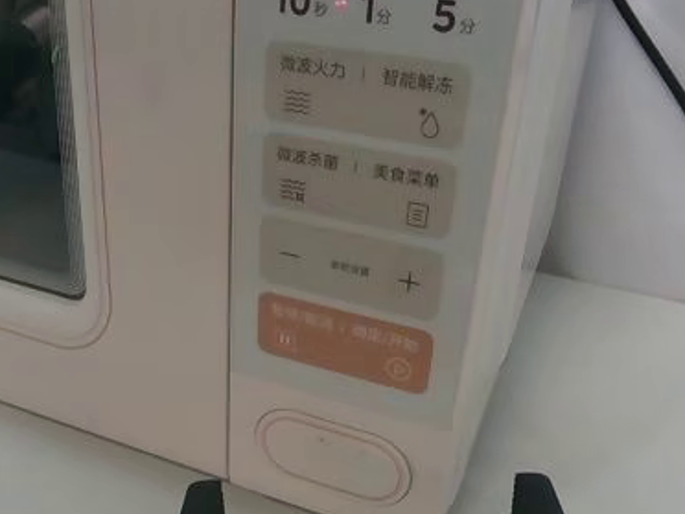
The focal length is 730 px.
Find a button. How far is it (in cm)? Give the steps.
Pixel: (348, 461)
Edge pixels: (258, 431), (410, 481)
Size in pixels = √((410 - 258)² + (481 - 431)²) = 160 px
Physical size ≈ 5.7 cm
Depth = focal length × physical size / size in pixels = 730 × 5.7 / 160 = 26.0 cm
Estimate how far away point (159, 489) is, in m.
0.292
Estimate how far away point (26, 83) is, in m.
0.247
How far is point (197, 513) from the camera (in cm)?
16.2
